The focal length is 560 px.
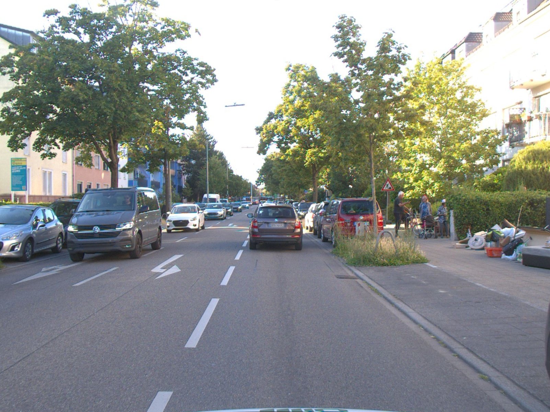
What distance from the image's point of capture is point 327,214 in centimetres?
2131

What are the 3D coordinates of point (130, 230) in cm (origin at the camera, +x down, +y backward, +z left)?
(65, -1534, 400)

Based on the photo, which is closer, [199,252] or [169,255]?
[169,255]

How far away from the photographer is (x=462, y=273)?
1166cm

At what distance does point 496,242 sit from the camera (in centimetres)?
1501

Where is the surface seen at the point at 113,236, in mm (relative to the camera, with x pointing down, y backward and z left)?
(803, -15157, 4397)

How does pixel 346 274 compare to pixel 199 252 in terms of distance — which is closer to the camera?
pixel 346 274

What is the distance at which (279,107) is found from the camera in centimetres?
3397

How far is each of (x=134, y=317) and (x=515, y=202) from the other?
16.3 m

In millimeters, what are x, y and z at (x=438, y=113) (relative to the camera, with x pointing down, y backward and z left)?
(-4679, -29300, -8638)

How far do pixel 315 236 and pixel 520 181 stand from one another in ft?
31.1

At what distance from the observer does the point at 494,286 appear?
9.79 meters

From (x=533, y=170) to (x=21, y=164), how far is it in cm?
2982

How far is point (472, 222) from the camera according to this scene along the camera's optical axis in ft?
64.3

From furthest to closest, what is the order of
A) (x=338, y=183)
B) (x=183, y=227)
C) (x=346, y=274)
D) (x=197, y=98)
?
(x=338, y=183) > (x=183, y=227) > (x=197, y=98) > (x=346, y=274)

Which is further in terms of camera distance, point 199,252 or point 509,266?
point 199,252

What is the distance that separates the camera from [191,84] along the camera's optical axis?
2624cm

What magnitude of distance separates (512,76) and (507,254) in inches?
741

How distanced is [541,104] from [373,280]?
74.0ft

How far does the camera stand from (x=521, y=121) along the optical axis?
93.8 ft

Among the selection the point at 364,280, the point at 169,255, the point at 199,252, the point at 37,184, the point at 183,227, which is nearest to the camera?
the point at 364,280

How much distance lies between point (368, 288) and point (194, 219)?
826 inches

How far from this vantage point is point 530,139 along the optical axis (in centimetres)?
2759
